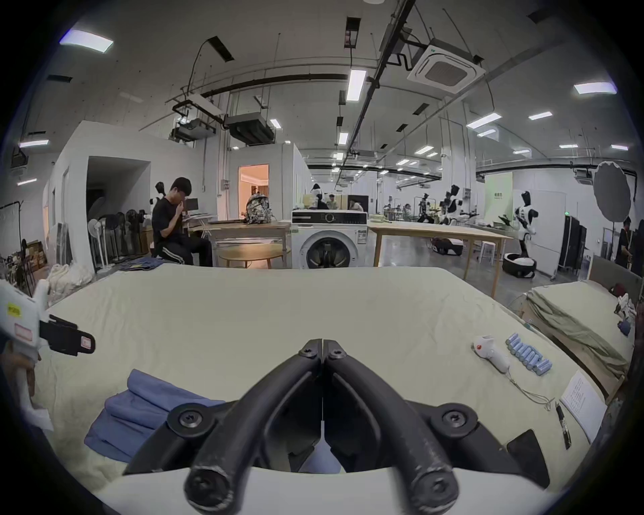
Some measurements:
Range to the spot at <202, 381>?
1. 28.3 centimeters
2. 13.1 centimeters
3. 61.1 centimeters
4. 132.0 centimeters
1.
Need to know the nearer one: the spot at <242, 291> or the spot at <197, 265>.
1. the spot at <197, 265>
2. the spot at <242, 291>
2.
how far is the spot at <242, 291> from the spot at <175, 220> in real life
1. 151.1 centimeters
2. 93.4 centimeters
1.
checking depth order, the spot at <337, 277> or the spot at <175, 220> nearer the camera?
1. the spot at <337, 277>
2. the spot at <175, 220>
1.
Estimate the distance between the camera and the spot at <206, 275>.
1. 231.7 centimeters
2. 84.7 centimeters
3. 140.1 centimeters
2.
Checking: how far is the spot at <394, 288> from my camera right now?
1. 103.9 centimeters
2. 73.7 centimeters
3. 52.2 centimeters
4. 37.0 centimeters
2.
